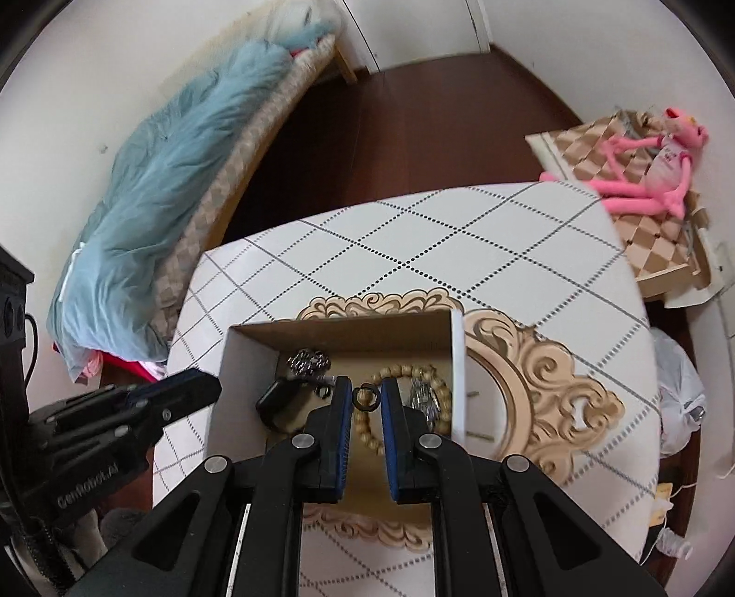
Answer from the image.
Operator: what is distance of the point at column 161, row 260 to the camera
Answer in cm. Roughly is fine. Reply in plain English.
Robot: The point at column 161, row 260 sits 45 cm from the camera.
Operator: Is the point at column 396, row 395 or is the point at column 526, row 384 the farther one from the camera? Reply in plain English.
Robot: Between the point at column 396, row 395 and the point at column 526, row 384, the greater distance from the camera belongs to the point at column 526, row 384.
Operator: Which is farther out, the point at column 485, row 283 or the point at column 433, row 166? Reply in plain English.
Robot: Between the point at column 485, row 283 and the point at column 433, row 166, the more distant from the lens is the point at column 433, row 166.
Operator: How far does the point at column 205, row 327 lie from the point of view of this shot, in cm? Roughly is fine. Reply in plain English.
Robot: From the look of it, the point at column 205, row 327 is 34 cm from the camera.
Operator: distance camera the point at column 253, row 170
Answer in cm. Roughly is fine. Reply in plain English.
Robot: The z-distance from the camera to the point at column 253, row 170 is 76 cm.
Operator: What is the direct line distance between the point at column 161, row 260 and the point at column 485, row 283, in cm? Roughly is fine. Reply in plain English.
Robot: The distance separating the point at column 161, row 260 and the point at column 485, row 283 is roughly 55 cm.
